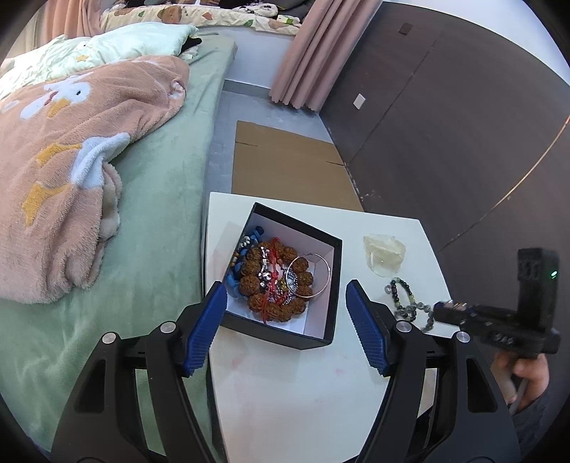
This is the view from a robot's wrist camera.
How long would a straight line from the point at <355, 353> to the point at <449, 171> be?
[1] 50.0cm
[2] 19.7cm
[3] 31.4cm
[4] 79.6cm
4
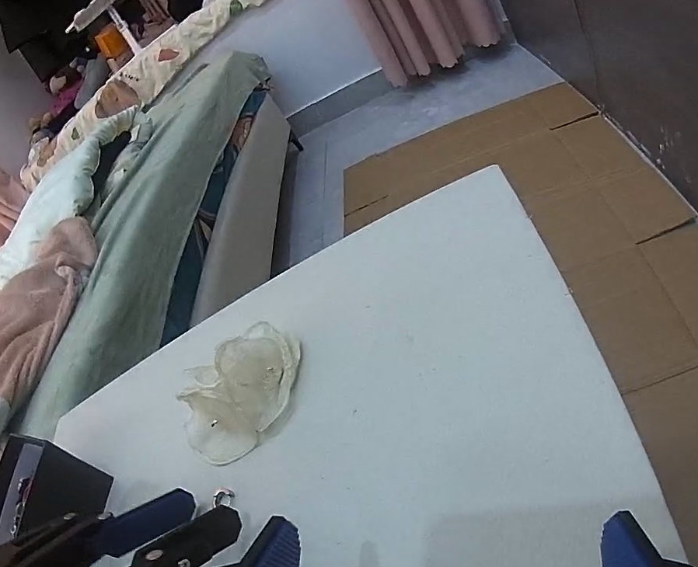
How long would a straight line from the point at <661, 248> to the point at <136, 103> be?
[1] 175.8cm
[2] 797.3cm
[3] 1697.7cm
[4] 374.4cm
1
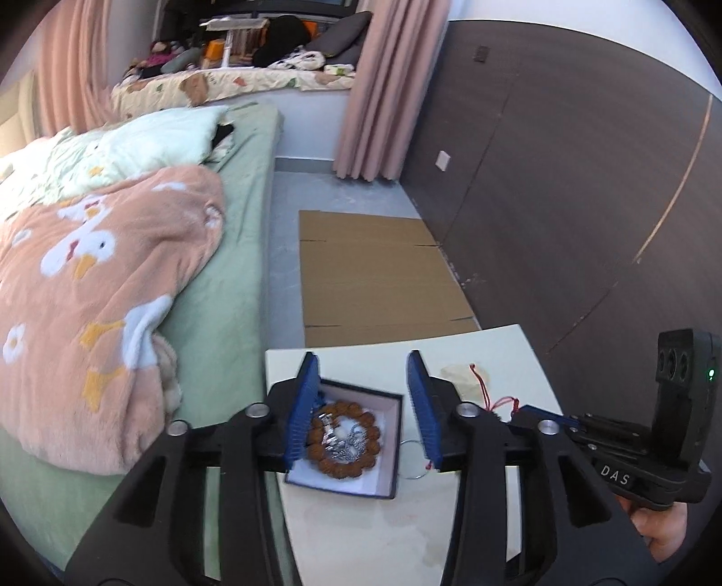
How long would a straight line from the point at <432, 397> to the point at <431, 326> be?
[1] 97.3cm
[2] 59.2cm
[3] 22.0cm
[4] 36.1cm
1
